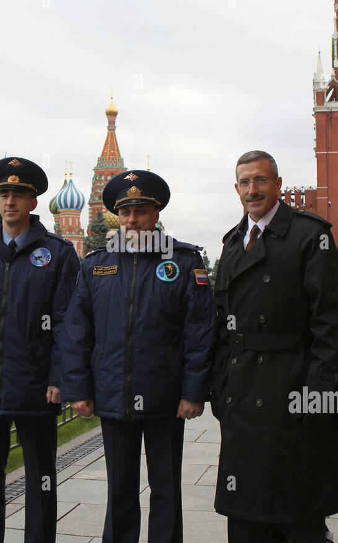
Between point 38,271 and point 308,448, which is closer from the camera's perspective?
point 308,448

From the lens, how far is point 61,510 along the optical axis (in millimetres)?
4695

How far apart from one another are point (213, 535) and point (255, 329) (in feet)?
6.00

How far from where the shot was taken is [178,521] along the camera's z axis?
3.31 metres

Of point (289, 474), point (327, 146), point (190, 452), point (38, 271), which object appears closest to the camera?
point (289, 474)

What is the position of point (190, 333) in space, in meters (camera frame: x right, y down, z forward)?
(0.11, 0.31, 3.27)

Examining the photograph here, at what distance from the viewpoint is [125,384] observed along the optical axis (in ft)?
10.6

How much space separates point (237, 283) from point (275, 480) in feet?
2.97

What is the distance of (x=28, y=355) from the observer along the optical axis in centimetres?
347

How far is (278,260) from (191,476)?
3192 mm

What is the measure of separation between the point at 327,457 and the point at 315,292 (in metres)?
0.73

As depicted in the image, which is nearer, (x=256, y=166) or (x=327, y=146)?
(x=256, y=166)

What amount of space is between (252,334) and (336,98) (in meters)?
57.0

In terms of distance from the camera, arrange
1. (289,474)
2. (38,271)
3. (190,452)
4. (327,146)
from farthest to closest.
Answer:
1. (327,146)
2. (190,452)
3. (38,271)
4. (289,474)

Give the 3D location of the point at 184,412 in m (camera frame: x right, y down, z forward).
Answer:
(0.07, 0.69, 3.19)

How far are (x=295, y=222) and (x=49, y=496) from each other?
6.38 ft

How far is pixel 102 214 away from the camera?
41381 millimetres

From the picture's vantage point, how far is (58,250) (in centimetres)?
366

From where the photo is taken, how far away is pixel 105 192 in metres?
3.56

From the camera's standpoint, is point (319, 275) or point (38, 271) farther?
point (38, 271)

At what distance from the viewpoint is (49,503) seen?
3.48 metres

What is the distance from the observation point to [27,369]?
3.46 meters

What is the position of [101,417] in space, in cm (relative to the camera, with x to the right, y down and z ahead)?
(-35, 75, 332)
